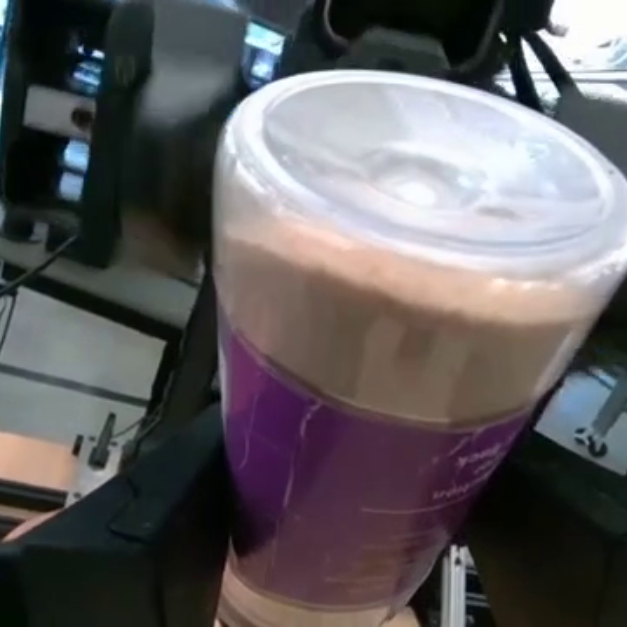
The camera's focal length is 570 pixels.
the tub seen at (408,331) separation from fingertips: 2 inches
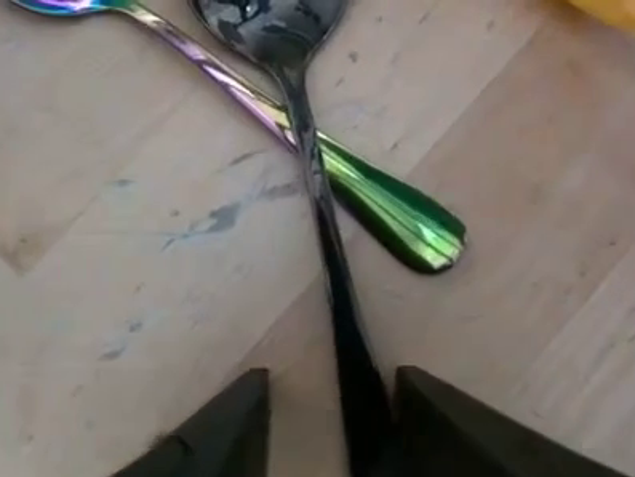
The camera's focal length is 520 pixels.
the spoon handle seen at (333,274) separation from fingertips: 1 inch
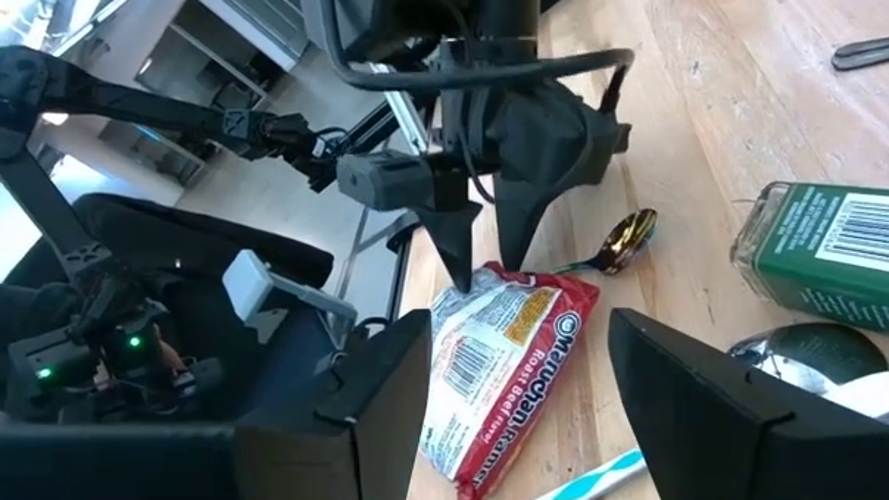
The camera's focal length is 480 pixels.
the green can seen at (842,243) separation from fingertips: 5 inches
